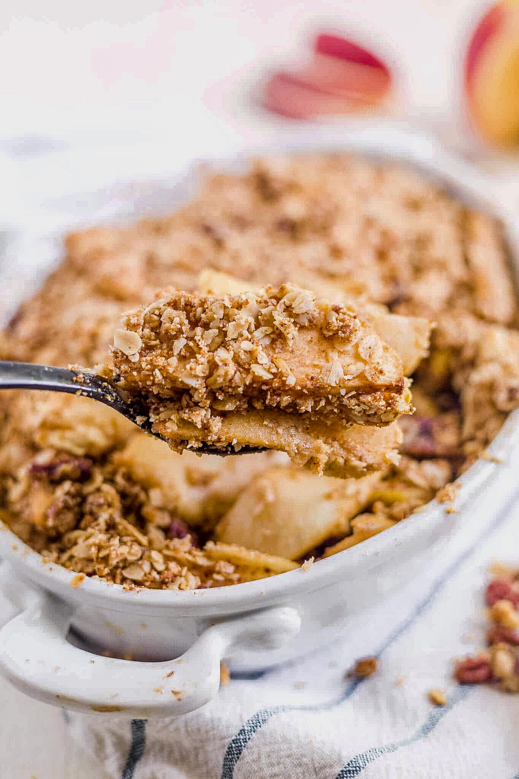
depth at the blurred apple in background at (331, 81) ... 48.6 cm
